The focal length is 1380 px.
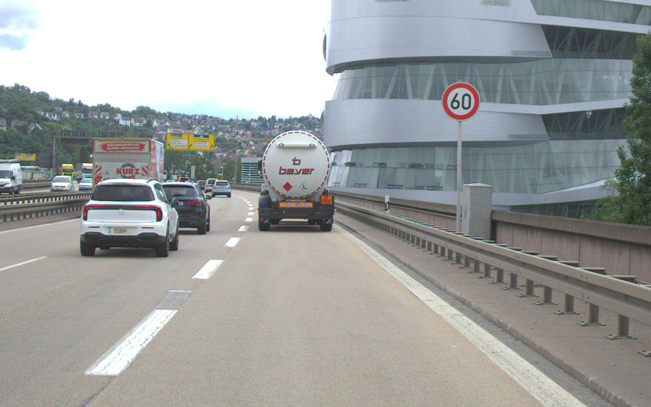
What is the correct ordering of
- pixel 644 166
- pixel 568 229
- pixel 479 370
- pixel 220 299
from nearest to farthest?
pixel 479 370 → pixel 220 299 → pixel 568 229 → pixel 644 166

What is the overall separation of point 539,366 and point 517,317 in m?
3.92

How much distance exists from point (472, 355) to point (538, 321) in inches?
108

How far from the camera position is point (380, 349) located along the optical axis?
13.3 metres

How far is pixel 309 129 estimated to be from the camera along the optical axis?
45.3 metres

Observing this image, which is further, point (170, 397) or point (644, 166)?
point (644, 166)

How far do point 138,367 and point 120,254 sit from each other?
1875 cm

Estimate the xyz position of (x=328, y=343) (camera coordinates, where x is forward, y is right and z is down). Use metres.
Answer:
(13.86, 0.03, 1.40)

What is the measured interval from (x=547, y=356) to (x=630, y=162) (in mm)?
35726

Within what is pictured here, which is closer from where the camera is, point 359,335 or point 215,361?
point 215,361

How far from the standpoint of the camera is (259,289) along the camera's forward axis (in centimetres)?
2100

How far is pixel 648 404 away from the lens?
9.60 meters

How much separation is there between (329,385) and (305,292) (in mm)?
9466

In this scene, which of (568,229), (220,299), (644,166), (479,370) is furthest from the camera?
(644,166)

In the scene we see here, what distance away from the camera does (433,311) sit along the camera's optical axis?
696 inches

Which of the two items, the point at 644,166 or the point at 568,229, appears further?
the point at 644,166

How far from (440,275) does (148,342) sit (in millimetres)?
10995

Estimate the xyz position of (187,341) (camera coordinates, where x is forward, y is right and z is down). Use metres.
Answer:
(13.75, -1.38, 1.37)

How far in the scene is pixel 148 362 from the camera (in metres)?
12.1

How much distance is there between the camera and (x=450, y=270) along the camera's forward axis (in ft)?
82.9

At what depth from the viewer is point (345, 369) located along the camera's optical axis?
38.6 feet

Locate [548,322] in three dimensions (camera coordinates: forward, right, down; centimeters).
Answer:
(1543, 250, 132)

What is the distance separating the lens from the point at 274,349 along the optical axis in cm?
1314
